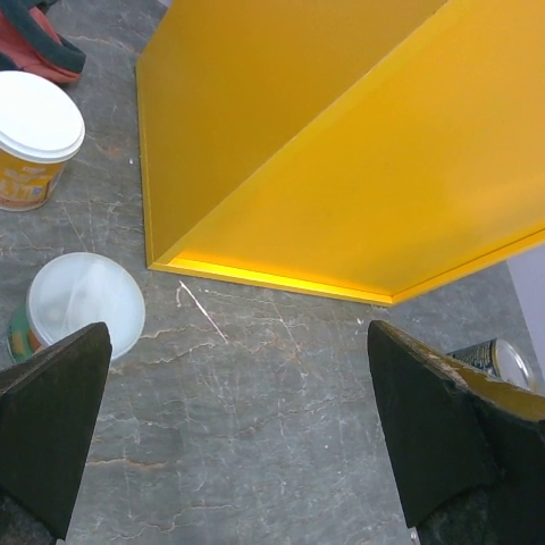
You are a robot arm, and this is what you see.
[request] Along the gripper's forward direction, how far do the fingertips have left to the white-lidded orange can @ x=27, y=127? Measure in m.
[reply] 0.163 m.
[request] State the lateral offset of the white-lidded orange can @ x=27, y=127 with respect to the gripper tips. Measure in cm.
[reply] Left by 13.0 cm.
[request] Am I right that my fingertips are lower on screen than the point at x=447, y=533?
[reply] No.
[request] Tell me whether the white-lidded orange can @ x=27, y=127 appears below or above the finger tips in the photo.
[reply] Above.
